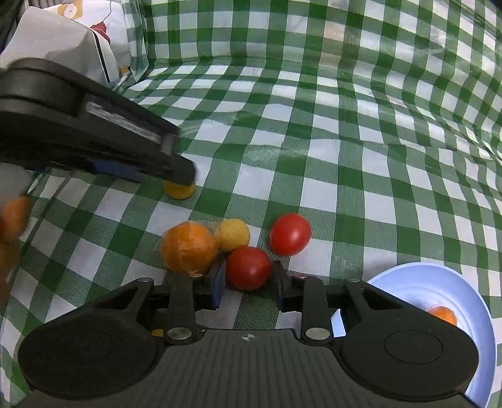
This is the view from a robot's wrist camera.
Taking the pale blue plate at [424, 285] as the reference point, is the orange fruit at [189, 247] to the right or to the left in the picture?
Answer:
left
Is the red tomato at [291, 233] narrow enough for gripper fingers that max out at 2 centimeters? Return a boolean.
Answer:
false
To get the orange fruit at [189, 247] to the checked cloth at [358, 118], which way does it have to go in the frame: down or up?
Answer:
up
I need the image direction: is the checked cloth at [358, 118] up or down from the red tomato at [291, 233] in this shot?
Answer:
up
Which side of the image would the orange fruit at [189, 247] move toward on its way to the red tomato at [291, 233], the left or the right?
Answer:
right
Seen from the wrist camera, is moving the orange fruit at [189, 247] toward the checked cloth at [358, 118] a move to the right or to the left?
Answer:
right
